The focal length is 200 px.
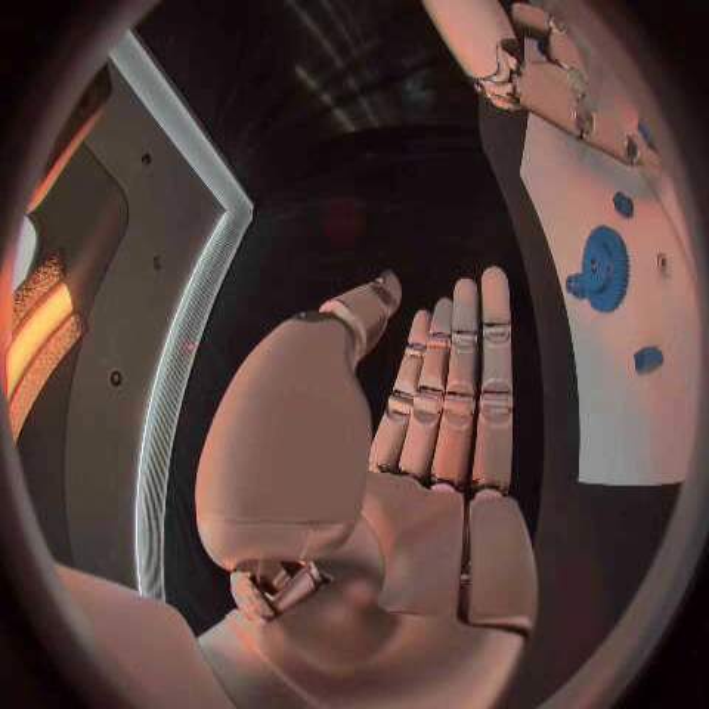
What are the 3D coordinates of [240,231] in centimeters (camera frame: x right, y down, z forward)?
(-97.3, -82.4, 137.8)

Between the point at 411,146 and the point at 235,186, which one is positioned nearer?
the point at 411,146

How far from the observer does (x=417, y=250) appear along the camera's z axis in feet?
2.571

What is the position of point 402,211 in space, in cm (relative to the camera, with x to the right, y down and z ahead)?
(21.7, -56.2, 87.9)

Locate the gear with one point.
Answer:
[603, 269]

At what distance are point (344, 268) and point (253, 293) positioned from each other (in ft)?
1.865

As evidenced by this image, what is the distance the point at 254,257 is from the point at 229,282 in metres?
0.228

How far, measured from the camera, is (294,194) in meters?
1.325

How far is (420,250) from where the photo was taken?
2.551 ft

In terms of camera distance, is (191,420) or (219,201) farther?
(219,201)

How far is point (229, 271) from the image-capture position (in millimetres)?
1250

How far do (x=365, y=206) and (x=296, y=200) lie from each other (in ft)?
2.087

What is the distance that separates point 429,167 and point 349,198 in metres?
0.485

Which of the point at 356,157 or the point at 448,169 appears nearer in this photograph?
the point at 448,169

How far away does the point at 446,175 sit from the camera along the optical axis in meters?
0.849

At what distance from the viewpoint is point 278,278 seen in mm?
1021

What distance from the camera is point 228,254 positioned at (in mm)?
1269

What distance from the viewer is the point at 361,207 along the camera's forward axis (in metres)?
0.991
